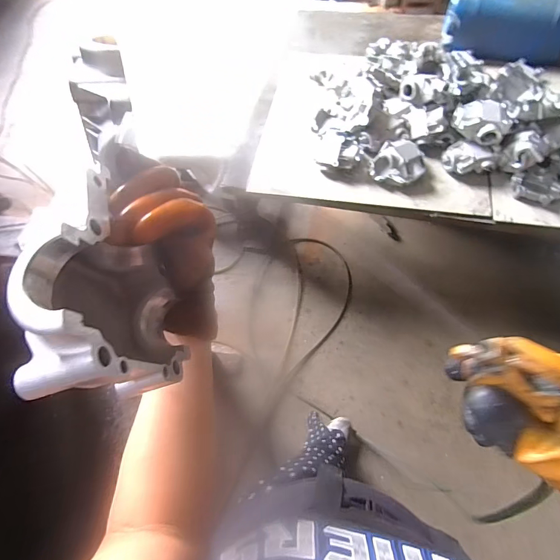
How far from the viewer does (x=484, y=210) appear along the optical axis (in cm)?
107.7

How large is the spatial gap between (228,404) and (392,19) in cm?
183.4

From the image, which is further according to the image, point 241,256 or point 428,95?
point 241,256

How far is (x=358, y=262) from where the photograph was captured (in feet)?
5.303

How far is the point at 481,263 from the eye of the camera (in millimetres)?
1544

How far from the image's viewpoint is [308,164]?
3.999ft

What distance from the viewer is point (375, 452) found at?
1215 millimetres

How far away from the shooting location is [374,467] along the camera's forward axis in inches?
47.63

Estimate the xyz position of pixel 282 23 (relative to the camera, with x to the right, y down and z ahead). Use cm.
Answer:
(1.2, -153.0, 203.2)

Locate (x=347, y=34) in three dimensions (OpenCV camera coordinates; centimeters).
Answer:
(31.3, -114.2, 157.0)

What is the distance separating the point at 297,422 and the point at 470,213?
90.0 cm

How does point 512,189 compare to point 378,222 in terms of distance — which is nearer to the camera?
point 512,189

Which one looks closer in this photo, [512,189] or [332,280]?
[512,189]

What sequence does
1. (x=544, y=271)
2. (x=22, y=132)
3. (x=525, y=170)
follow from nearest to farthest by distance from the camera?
(x=525, y=170), (x=544, y=271), (x=22, y=132)

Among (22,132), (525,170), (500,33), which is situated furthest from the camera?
(22,132)

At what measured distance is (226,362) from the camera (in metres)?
1.400

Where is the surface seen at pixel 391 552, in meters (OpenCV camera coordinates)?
(0.069, 0.165, 0.229)

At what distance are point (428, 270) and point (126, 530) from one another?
5.165ft

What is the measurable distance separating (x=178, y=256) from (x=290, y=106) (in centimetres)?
122.1

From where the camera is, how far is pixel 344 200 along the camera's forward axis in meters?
1.196

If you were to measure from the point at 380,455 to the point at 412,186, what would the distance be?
34.64 inches

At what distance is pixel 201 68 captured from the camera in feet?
5.290

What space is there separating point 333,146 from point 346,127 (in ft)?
0.574
